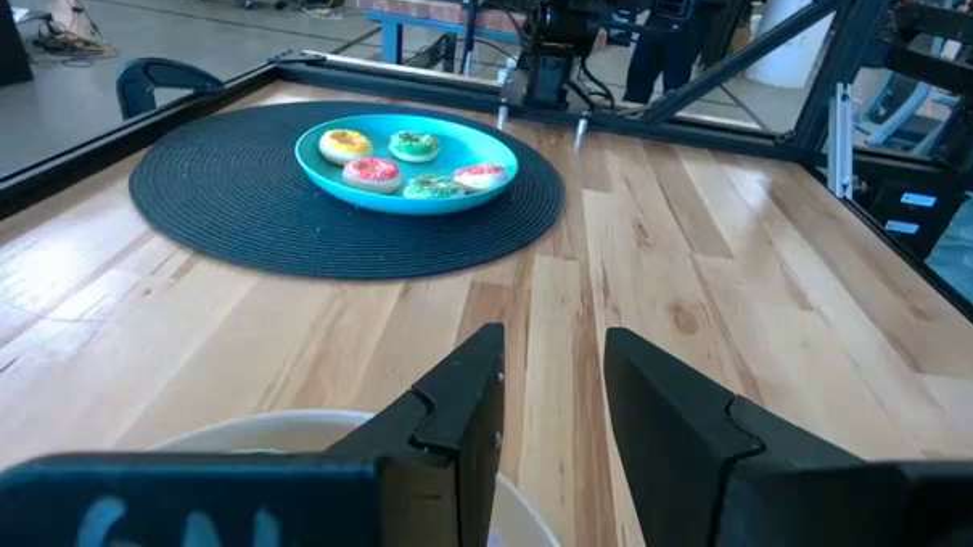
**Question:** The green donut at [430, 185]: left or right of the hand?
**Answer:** left

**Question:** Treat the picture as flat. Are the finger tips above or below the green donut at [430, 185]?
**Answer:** below

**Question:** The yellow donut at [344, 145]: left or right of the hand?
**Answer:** left

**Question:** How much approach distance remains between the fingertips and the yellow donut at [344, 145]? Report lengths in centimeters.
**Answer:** approx. 40.4cm

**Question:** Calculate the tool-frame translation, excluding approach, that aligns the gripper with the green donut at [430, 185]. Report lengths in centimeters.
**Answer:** left by 8.6cm and down by 3.4cm

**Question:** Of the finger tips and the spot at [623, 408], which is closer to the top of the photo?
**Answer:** the finger tips

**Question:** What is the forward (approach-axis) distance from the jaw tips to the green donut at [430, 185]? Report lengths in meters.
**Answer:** approx. 0.338m

